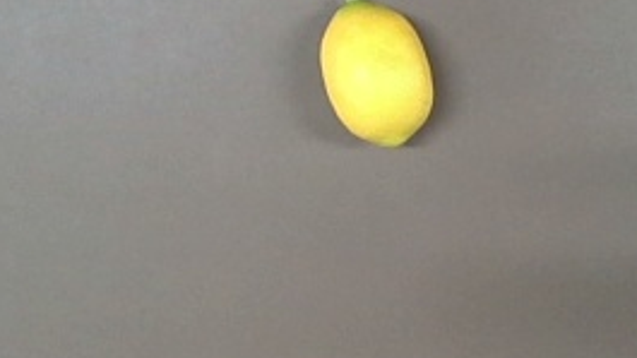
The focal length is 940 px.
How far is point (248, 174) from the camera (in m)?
0.60
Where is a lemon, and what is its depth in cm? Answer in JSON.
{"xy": [376, 73], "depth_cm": 53.0}
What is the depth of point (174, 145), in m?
0.60
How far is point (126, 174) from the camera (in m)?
0.60
